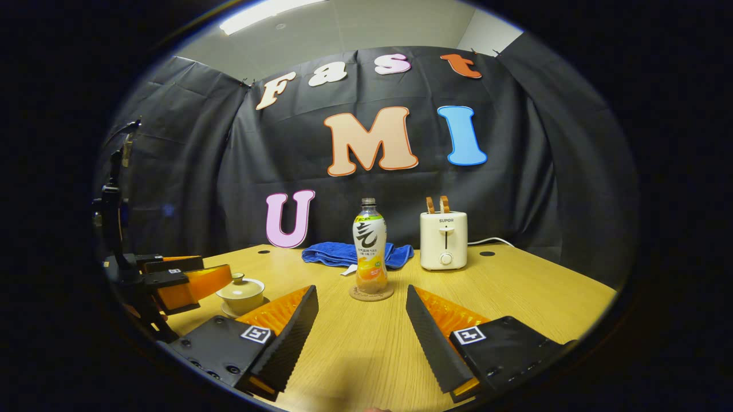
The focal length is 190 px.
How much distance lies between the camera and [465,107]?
0.620 m

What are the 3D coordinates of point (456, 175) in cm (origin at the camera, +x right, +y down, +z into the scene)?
(36.2, -16.2, 67.4)

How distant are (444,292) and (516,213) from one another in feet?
1.809

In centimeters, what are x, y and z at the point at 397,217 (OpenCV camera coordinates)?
(12.1, 3.3, 73.8)

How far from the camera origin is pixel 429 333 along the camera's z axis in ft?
0.269

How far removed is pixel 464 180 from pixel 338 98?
717 mm

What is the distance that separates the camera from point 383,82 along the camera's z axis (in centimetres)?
69.0

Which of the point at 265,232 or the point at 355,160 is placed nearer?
the point at 355,160

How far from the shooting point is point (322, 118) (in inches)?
29.71

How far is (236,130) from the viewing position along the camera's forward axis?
2.776 ft

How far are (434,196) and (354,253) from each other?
0.402 metres

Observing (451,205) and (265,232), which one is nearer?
(451,205)

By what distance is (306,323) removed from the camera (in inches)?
3.96

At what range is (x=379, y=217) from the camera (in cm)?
35.7

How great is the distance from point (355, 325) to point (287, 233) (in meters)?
0.710

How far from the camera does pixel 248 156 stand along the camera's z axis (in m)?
0.856

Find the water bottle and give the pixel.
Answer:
(369, 247)

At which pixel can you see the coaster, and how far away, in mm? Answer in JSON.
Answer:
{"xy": [371, 293], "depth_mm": 365}

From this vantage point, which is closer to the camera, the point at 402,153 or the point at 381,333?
the point at 381,333
